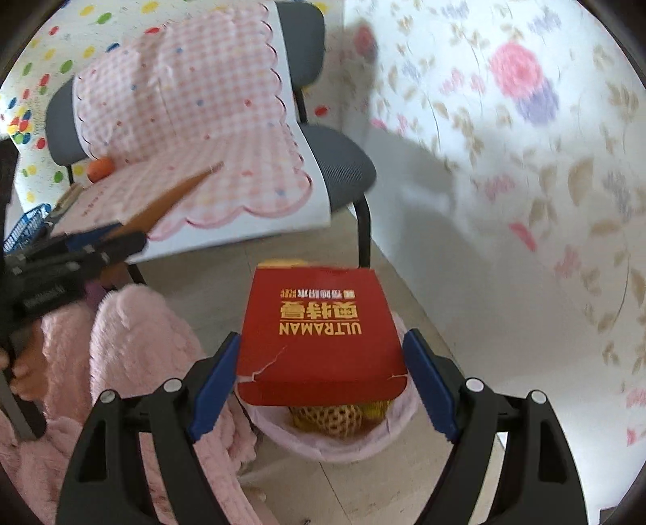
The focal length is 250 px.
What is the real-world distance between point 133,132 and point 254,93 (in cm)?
31.3

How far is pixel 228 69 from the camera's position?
1.268 feet

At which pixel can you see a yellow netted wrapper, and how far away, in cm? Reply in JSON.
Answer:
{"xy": [331, 412], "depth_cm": 34.6}

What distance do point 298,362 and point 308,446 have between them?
25.7cm

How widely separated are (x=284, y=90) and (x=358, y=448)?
0.687 meters

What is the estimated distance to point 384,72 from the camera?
486 millimetres

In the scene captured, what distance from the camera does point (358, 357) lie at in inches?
4.21

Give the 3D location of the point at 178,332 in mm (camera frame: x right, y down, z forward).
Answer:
(-161, 67, 240)

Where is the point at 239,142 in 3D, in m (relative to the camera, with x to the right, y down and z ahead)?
(-0.167, -0.262, 0.432)

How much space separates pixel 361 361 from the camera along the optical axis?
10.6 cm

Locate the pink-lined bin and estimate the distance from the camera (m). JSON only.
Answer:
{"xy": [335, 448], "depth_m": 0.280}

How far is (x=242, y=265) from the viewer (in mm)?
834

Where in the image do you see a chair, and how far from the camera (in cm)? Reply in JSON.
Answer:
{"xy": [343, 170], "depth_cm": 31.8}

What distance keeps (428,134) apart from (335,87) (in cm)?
44.9

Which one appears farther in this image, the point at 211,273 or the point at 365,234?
the point at 211,273

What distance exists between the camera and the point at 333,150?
360mm

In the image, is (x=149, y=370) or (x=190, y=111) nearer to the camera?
(x=149, y=370)

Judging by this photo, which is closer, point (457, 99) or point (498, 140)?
point (498, 140)

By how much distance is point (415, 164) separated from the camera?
21.54 inches

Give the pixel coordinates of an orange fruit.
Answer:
[100, 168]

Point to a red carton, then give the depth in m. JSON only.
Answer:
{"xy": [321, 335], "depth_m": 0.114}

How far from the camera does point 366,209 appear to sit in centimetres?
33.0
